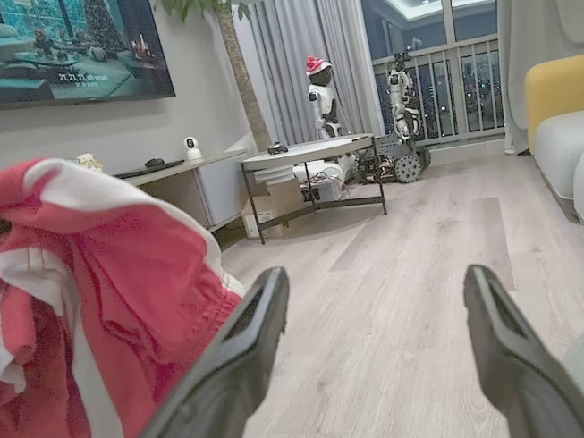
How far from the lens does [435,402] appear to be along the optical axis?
929 millimetres

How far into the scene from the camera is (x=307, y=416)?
40.15 inches

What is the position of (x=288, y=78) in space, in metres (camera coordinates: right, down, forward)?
(-0.019, -1.140, 3.679)

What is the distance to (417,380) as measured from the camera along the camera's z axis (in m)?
1.013

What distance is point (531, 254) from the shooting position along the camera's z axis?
1481mm

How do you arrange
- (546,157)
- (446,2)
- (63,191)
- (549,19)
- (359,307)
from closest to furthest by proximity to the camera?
(63,191) → (359,307) → (546,157) → (549,19) → (446,2)

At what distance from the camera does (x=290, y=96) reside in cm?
369.4

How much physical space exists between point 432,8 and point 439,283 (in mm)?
2978

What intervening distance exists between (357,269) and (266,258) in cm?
58.7

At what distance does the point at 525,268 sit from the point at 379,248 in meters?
0.701

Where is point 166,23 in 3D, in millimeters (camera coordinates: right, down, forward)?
(-728, -1160, 2800)

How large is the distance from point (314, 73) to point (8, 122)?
2093 mm

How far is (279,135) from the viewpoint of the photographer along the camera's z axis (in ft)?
12.157

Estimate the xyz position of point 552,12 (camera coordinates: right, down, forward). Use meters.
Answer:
(1.862, -1.490, 2.916)

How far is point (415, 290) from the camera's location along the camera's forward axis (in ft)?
4.796

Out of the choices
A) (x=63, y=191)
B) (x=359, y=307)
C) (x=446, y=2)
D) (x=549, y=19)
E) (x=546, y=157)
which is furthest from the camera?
(x=446, y=2)

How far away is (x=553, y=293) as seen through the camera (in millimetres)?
1201

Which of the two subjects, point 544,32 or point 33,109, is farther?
point 544,32

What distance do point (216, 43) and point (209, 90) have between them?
0.379m

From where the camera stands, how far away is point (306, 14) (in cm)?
363.8

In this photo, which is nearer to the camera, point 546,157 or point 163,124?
point 546,157

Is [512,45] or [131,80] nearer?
[131,80]

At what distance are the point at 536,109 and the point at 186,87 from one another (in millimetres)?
2169
